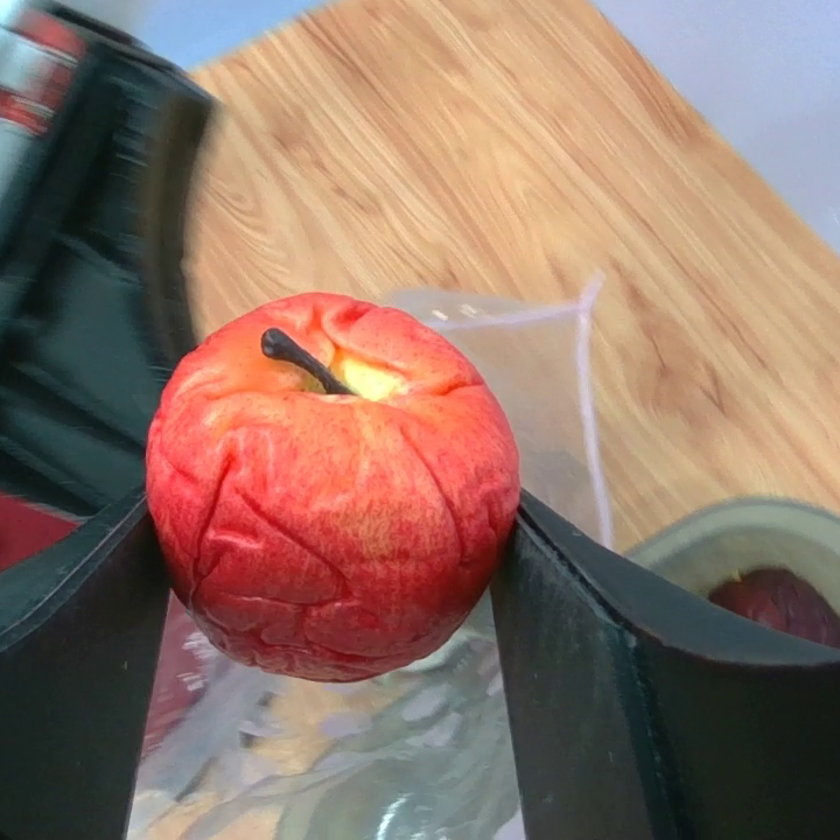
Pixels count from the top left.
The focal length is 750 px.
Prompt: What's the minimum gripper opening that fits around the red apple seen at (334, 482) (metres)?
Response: Looks like 0.059 metres.

